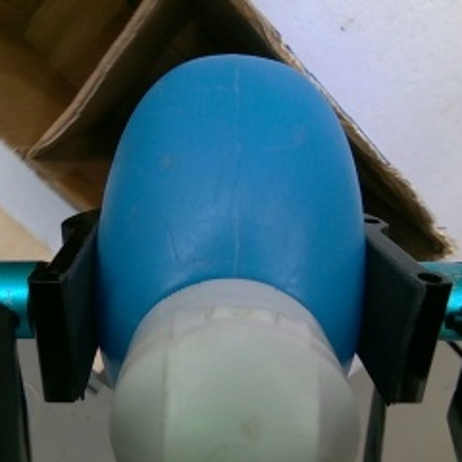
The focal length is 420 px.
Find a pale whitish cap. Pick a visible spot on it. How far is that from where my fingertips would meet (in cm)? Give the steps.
Where the fingertips would meet: pixel (218, 258), depth ≈ 11.4 cm
Pale whitish cap: pixel (235, 393), depth ≈ 5.6 cm
Ahead = object depth - fingertip depth = 5.6 - 11.4 = -5.8 cm
Right of the fingertips ≈ -0.2 cm
Down from the fingertips ≈ 1.4 cm
Total distance = √(ahead² + right² + down²) = √((-5.8)² + (-0.2)² + 1.4²) = 6.0 cm
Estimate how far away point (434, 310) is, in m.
0.076
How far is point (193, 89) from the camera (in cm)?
9.2
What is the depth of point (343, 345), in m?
0.085
